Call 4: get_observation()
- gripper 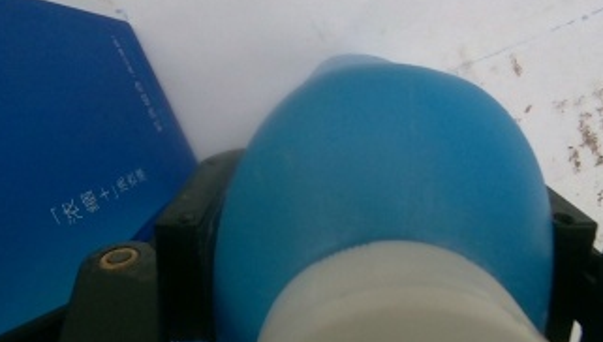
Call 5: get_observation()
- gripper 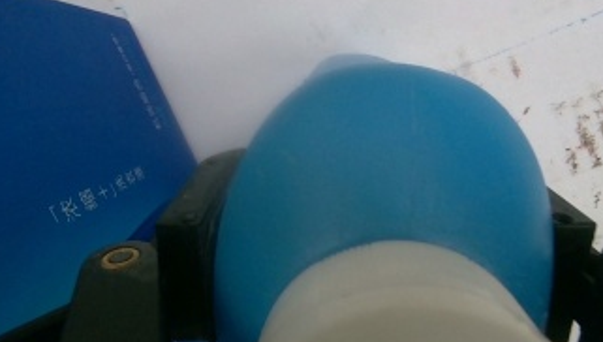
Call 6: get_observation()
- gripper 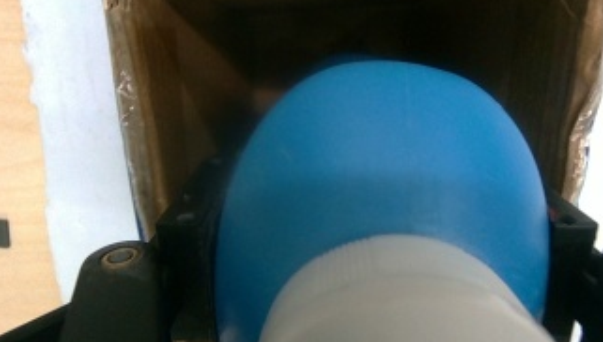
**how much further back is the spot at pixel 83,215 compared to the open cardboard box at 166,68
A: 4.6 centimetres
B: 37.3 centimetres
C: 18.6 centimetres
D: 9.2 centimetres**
C

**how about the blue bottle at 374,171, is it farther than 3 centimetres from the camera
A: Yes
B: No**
A

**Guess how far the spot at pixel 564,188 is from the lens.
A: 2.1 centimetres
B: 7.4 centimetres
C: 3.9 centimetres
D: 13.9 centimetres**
B

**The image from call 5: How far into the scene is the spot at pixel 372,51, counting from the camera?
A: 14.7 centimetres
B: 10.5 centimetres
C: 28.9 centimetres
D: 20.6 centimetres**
D

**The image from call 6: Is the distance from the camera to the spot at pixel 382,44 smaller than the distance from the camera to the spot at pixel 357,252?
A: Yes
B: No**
B

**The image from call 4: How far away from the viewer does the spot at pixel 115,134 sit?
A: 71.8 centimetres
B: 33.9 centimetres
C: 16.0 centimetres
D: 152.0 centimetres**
C

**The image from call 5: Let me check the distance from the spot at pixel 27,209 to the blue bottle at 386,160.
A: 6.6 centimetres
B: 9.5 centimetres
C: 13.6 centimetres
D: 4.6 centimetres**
B

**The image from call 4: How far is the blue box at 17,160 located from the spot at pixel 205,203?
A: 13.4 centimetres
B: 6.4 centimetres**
B

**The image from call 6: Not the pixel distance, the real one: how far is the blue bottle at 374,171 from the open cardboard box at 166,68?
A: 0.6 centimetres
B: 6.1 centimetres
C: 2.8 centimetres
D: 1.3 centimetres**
B

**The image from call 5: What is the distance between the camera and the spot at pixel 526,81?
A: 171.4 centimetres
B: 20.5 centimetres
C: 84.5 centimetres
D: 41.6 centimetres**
B

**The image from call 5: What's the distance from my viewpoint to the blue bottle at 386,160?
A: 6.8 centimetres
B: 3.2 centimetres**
A

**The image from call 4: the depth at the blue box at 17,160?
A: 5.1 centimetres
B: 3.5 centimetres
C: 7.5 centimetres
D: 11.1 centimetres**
D

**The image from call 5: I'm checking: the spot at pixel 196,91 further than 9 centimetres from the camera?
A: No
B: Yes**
B

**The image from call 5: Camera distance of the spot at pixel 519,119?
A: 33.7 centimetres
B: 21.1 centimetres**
B

